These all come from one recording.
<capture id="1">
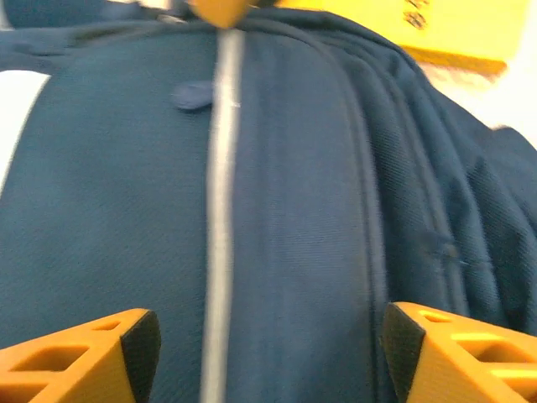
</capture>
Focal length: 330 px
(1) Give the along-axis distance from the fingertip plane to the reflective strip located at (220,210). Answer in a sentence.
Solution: The axial distance from the jaws to the reflective strip located at (220,210) is 3.9 centimetres.
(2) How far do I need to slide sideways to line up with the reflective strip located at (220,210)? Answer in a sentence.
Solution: In the left-right direction, the reflective strip located at (220,210) is displaced from the claw by 1.9 centimetres left.
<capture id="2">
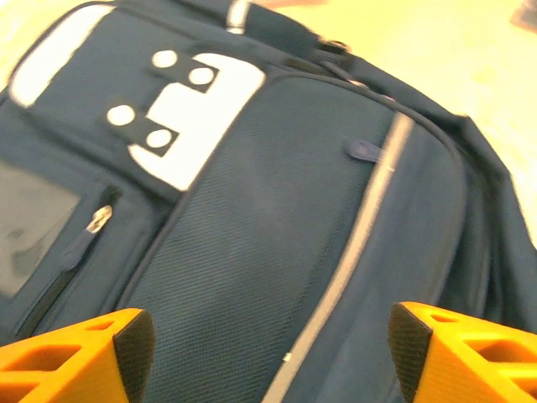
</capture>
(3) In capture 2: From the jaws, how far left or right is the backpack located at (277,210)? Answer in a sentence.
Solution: Taken left-right from the claw, the backpack located at (277,210) is located 0.3 centimetres right.
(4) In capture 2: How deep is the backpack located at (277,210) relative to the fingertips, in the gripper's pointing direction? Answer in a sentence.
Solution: The fingertips would come level with the backpack located at (277,210) after a forward move of 11.5 centimetres.
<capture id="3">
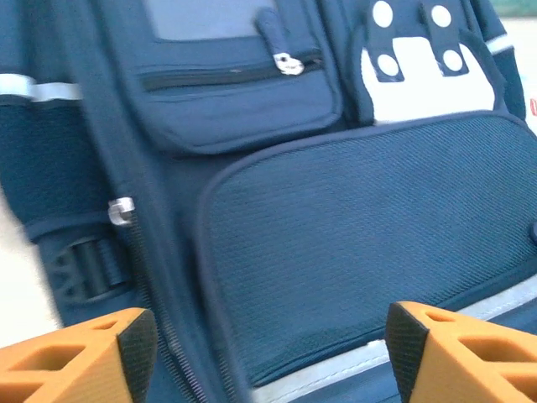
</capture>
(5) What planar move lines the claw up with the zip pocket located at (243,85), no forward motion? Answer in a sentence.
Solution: In the plane at right angles to the fingers, the tool must move to align with the zip pocket located at (243,85) by 1.6 centimetres left and 5.0 centimetres up.
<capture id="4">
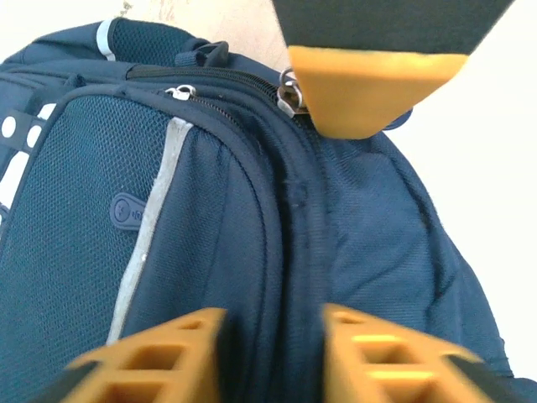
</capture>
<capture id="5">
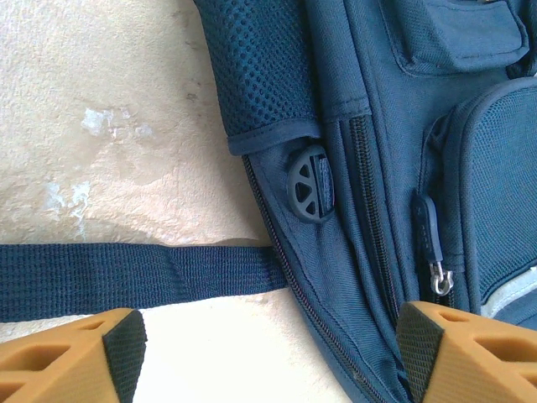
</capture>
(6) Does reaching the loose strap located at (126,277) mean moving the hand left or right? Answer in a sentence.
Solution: The loose strap located at (126,277) lies to the gripper's left.
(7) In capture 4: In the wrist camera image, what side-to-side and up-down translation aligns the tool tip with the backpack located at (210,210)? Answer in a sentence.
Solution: In the wrist camera view, aligning the jaws with the backpack located at (210,210) takes a move of 2.0 centimetres left and 2.2 centimetres up.
